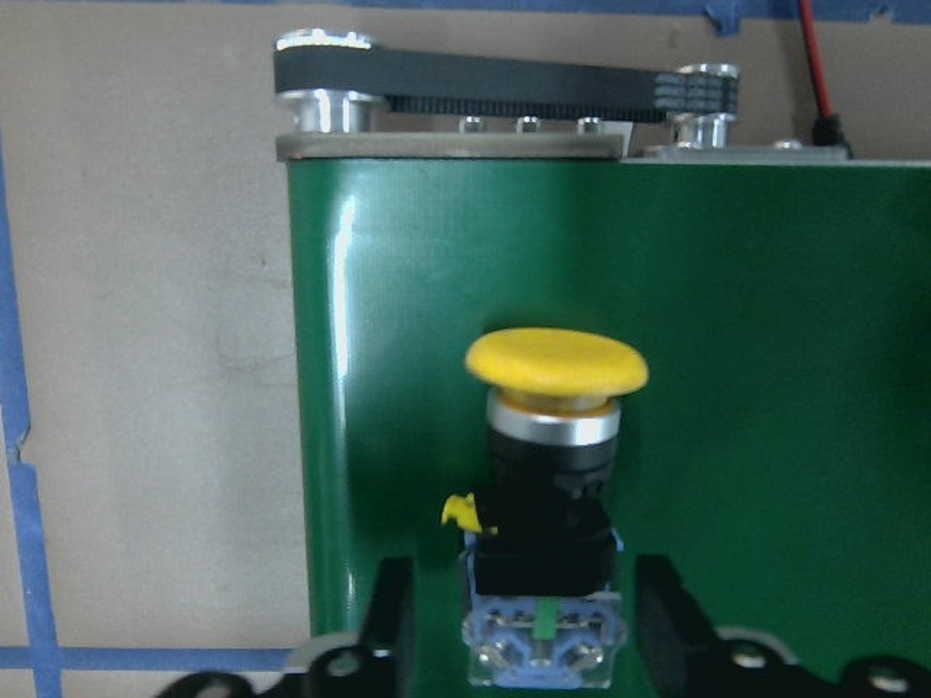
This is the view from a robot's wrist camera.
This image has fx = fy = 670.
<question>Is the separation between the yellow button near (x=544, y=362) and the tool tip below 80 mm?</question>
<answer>yes</answer>
